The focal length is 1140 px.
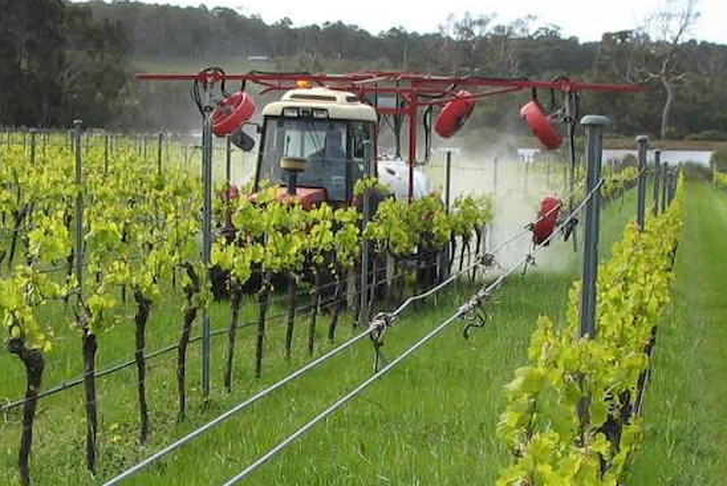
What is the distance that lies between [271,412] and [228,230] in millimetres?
3656

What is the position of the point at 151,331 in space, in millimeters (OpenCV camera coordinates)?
(-1784, 744, 9582)

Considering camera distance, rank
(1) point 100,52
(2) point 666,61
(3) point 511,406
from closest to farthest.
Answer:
(3) point 511,406
(1) point 100,52
(2) point 666,61

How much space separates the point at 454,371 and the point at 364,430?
1784mm

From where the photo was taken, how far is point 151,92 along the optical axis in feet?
202

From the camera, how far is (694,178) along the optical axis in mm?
55420

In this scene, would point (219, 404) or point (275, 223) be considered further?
point (275, 223)

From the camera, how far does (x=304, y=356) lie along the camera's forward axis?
9.30 meters

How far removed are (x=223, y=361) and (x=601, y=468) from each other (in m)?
4.81

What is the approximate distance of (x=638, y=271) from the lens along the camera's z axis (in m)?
5.99

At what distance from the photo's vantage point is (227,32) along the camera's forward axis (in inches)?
2886

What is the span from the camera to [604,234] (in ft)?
72.1

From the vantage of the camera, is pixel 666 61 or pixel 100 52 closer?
pixel 100 52

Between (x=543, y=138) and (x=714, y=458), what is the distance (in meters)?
4.13

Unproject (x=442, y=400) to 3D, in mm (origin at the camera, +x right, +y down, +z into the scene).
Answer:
(511, 1020, 7459)

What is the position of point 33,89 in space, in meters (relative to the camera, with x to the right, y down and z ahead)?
(-15.66, -7.28, 53.64)

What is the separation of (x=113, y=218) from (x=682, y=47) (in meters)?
71.8

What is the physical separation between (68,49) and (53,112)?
15.0 feet

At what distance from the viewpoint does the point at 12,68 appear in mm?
52972

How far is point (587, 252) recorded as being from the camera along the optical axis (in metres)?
4.14

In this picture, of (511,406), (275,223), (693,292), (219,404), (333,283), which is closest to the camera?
(511,406)

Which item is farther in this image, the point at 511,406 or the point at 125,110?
the point at 125,110

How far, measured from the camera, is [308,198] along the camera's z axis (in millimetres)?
11951
